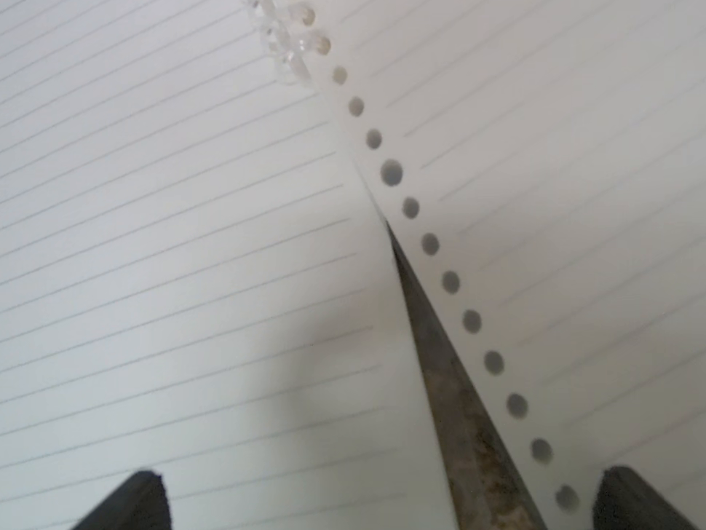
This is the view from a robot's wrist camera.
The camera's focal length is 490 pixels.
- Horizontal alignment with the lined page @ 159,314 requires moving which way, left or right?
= left
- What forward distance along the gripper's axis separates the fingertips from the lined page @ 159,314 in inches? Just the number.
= 2.0
